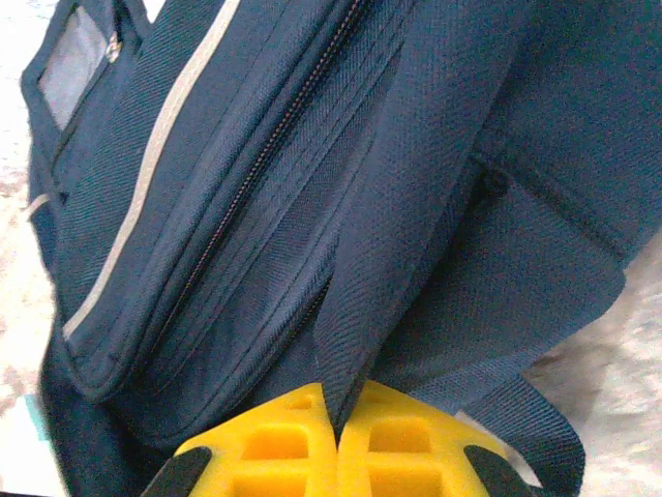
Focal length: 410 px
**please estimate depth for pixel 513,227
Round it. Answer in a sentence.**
The camera's distance to pixel 513,227 comes out to 11 cm.

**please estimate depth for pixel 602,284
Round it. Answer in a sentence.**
The camera's distance to pixel 602,284 comes out to 10 cm.

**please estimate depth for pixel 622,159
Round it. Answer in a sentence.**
The camera's distance to pixel 622,159 comes out to 10 cm.

